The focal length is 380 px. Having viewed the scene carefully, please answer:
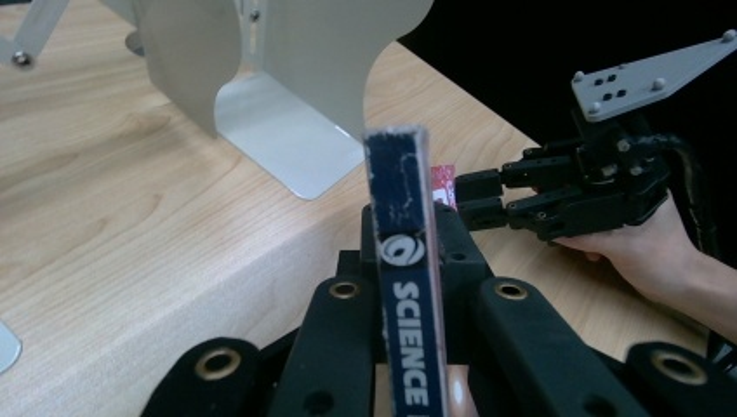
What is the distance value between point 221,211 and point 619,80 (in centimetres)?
25.6

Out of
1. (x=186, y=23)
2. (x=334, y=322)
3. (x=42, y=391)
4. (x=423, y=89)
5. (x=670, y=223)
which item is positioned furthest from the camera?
(x=423, y=89)

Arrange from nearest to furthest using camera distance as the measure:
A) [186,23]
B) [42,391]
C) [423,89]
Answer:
[42,391], [186,23], [423,89]

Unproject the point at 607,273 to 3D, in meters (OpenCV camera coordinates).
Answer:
(0.206, 0.056, 0.323)

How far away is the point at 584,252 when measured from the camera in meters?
0.330

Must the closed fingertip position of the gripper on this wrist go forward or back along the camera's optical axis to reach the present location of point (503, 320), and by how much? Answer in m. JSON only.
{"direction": "back", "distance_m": 0.049}

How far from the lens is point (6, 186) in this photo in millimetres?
221

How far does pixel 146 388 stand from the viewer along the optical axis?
7.16 inches

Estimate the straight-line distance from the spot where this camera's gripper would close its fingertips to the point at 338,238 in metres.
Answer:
0.156

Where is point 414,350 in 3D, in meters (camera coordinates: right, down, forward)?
(0.007, 0.023, 0.060)

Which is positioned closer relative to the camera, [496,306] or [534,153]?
[496,306]

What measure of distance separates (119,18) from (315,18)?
0.650ft

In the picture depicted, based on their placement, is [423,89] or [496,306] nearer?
[496,306]

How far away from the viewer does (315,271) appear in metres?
0.245

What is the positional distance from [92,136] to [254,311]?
0.171m

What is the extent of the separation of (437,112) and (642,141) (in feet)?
0.689

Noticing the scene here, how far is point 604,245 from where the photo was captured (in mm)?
267

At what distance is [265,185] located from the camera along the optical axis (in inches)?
10.89

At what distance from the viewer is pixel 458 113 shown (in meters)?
0.410

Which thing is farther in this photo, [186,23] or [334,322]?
[186,23]

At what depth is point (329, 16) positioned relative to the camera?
0.913ft

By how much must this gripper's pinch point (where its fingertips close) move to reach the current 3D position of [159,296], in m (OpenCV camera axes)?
(-0.126, 0.041, 0.095)

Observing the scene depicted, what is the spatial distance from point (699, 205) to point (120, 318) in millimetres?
385

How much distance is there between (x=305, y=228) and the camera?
263 mm

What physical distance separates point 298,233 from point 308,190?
40 millimetres

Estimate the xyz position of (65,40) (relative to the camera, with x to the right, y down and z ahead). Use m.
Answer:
(-0.248, -0.138, 0.306)

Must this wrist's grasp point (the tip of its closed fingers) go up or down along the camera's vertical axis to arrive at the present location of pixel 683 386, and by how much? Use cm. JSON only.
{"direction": "down", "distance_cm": 1.7}
